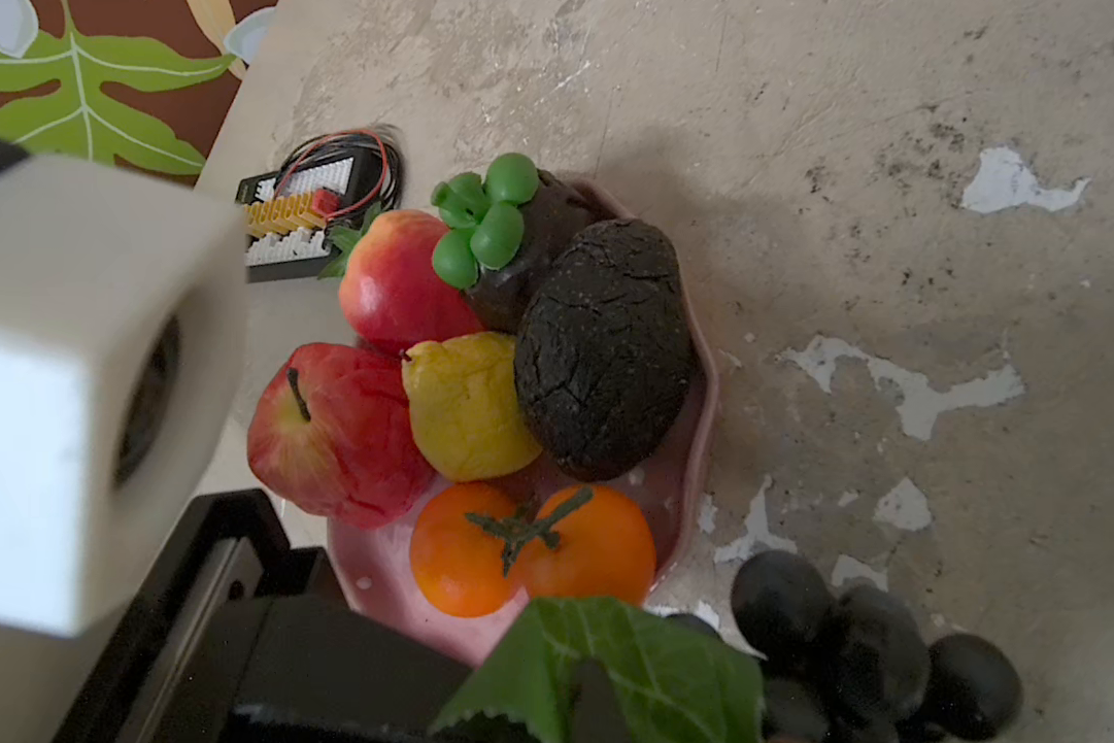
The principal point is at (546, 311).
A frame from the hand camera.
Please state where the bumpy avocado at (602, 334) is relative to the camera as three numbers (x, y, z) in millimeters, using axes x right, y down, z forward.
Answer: (15, 7, 208)
